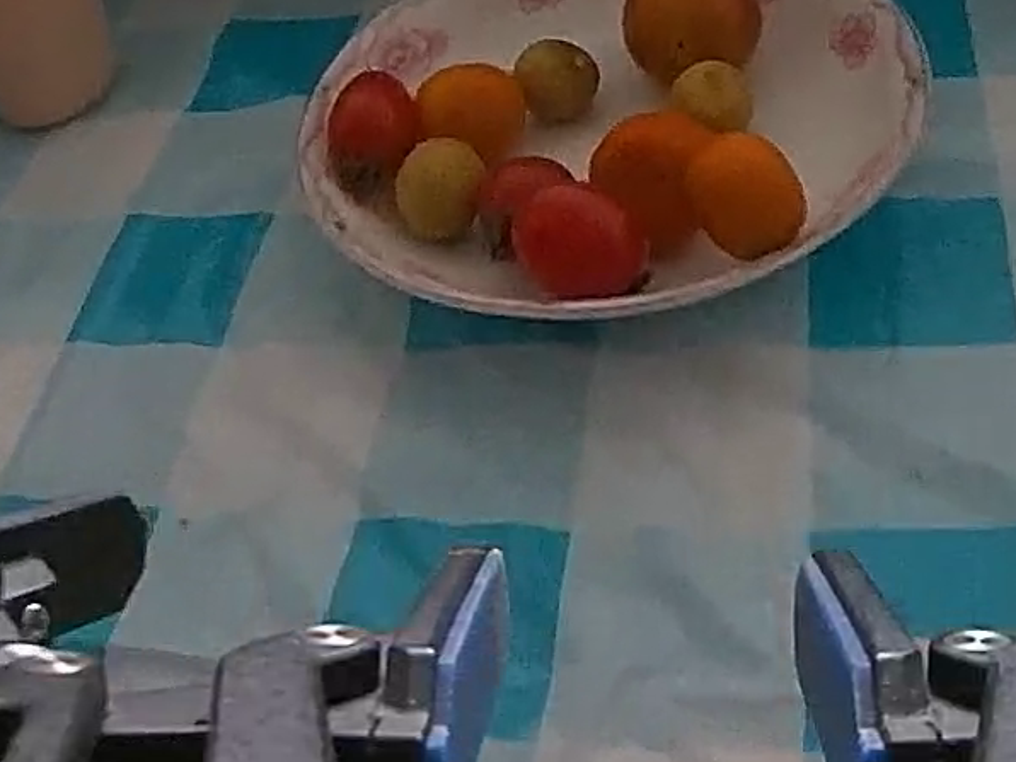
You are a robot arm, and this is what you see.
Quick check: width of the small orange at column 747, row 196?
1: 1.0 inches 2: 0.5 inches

1: 1.0 inches

